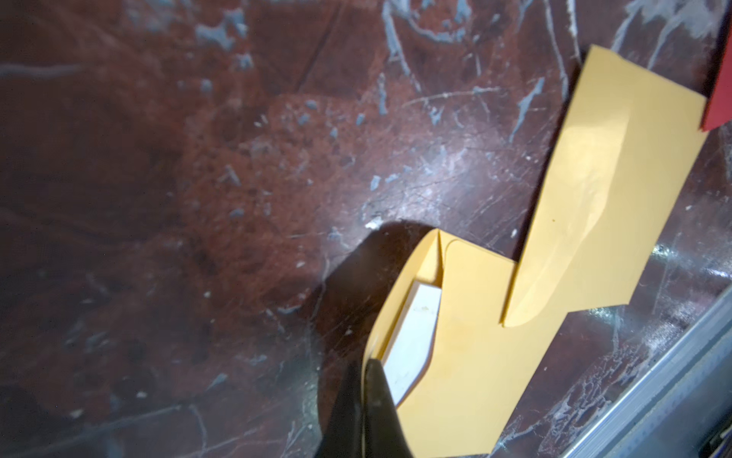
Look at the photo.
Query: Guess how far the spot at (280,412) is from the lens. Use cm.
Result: 9.9
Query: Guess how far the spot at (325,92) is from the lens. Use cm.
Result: 6.8
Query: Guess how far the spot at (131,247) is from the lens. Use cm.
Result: 6.5
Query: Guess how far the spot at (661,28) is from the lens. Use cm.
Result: 10.0
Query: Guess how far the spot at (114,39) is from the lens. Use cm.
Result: 5.2
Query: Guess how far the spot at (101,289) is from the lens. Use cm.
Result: 6.6
